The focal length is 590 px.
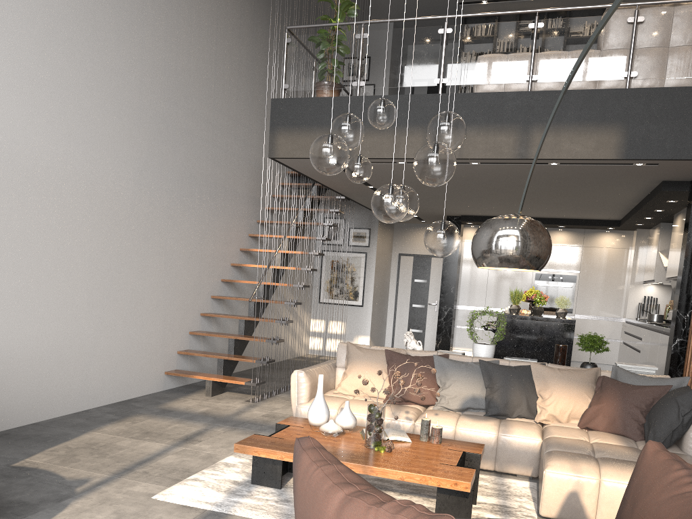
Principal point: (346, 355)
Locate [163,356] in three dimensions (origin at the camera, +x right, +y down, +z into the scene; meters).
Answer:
(-2.11, 0.01, 6.83)

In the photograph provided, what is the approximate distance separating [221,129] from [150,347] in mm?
3002

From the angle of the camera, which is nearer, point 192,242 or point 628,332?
point 192,242

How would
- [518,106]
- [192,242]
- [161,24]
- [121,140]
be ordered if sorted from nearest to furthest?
[518,106], [121,140], [161,24], [192,242]

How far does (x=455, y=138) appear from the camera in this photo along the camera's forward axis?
11.3 ft

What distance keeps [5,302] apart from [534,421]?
4372 millimetres

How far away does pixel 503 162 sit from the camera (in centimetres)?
569

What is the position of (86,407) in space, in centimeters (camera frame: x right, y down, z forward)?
(-251, 50, 572)

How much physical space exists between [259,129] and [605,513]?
23.2ft

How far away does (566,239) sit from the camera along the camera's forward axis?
9812 millimetres

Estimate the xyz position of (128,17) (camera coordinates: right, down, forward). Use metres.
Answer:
(-2.10, -3.27, 5.73)

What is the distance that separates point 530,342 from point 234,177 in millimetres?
4415

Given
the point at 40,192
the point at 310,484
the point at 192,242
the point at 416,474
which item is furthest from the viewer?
the point at 192,242

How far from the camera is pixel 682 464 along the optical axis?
6.49ft

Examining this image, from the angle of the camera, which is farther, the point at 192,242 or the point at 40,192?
the point at 192,242

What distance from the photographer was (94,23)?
210 inches

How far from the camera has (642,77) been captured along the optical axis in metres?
5.19

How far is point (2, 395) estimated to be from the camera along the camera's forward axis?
4795mm

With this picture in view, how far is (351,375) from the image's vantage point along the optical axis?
17.6ft

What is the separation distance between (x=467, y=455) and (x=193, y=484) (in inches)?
70.8

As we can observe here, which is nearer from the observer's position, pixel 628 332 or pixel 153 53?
pixel 153 53

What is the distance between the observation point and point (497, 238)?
2.30m

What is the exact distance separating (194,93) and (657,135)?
4.93 metres
